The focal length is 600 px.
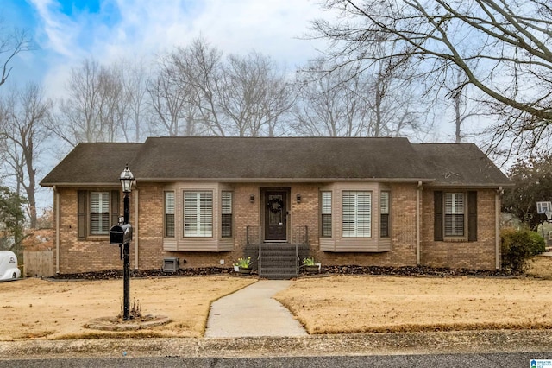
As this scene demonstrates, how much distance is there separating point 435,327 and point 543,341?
1430 mm

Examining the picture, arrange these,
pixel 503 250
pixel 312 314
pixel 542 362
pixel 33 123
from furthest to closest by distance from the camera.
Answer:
pixel 33 123, pixel 503 250, pixel 312 314, pixel 542 362

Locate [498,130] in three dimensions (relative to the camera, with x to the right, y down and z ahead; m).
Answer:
(5.08, -1.21, 13.74)

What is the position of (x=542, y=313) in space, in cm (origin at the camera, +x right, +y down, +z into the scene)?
(449, 217, 1010)

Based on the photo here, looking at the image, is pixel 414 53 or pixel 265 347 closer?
pixel 265 347

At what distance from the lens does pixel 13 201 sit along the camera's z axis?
26531 mm

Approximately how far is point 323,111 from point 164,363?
32163mm

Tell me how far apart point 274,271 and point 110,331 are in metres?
10.7

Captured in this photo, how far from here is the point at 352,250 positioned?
19.9 metres

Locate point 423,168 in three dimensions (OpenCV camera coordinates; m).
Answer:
(5.07, -0.52, 20.61)

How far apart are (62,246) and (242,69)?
2193 centimetres

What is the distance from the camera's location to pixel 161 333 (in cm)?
857

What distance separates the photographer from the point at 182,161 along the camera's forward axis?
831 inches

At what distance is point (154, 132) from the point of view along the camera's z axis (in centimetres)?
3997

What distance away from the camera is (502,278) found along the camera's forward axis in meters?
19.3

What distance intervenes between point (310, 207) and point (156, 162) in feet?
18.3

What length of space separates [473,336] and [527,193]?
2777 centimetres

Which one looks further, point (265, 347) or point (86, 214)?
point (86, 214)

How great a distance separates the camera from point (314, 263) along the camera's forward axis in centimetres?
1980

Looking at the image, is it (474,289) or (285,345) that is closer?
(285,345)

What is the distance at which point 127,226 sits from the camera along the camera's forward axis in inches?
390

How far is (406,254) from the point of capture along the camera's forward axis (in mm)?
20469

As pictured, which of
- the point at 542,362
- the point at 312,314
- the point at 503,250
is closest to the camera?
the point at 542,362
